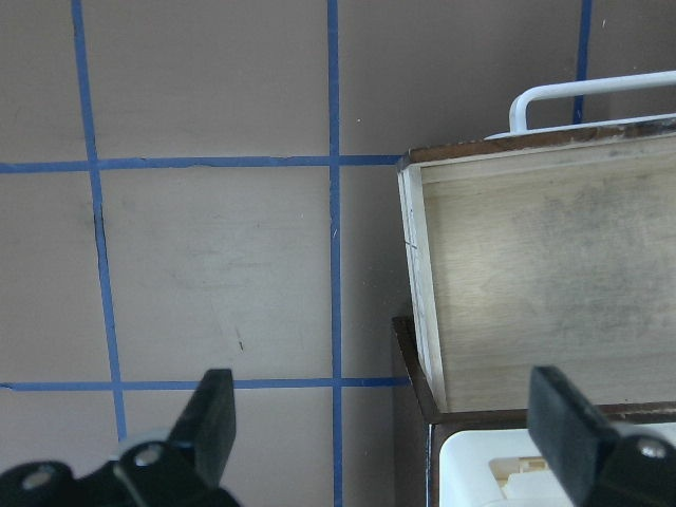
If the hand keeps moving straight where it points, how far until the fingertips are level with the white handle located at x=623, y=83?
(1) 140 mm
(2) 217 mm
(2)
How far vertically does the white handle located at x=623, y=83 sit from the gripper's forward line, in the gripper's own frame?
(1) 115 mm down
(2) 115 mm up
(2)
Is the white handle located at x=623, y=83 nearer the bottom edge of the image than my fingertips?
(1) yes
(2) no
(2)
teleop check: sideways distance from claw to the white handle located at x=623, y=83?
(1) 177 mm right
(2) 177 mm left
(1)
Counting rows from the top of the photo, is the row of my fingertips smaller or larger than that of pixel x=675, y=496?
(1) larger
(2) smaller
(2)
